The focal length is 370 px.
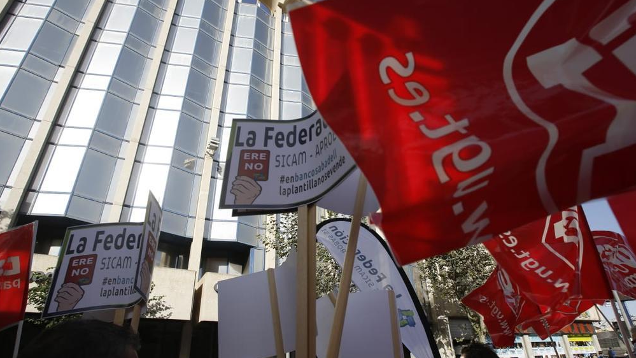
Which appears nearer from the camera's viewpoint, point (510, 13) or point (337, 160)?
point (510, 13)

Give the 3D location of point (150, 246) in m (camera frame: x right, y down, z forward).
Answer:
(-2.07, 0.84, 4.67)

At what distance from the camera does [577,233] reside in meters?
3.78

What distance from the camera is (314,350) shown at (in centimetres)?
246

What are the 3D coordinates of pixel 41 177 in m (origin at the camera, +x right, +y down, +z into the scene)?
(-12.28, -0.05, 16.99)

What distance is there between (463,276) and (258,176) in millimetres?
17124

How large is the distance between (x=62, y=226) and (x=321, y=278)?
11.9m

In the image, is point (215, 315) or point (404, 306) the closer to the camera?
point (404, 306)

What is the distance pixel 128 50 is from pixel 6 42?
531 cm

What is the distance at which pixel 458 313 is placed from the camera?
22.7 metres

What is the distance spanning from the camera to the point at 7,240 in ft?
20.0

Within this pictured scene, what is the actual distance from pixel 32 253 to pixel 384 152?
6.83m

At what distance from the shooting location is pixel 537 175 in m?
1.34

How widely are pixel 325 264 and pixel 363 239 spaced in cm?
1219

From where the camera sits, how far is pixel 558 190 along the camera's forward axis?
1.32 meters

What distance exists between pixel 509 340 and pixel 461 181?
20.4 feet

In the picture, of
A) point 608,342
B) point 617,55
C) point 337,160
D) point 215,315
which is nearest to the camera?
point 617,55

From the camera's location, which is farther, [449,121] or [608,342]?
[608,342]

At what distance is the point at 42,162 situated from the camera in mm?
17315

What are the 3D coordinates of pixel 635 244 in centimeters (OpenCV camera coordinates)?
(193, 40, 220)

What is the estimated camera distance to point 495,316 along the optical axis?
6.46 metres

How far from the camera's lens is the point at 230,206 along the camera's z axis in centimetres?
306

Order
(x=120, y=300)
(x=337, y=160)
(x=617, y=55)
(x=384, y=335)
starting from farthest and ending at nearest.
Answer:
1. (x=120, y=300)
2. (x=384, y=335)
3. (x=337, y=160)
4. (x=617, y=55)
